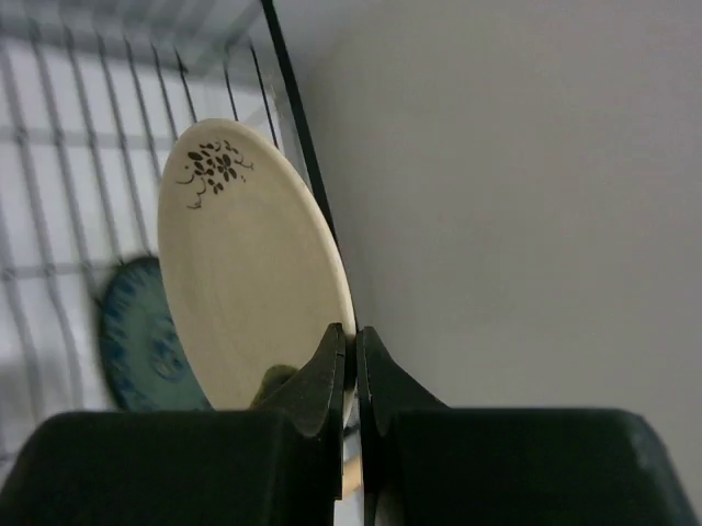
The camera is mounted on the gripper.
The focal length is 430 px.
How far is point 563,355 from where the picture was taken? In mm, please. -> Roughly 428 mm.
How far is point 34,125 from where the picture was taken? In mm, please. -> Roughly 361 mm.
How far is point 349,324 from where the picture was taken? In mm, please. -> Roughly 138 mm.
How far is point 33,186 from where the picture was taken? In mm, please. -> Roughly 354 mm.
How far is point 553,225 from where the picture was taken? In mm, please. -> Roughly 413 mm.
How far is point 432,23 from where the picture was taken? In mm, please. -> Roughly 463 mm.
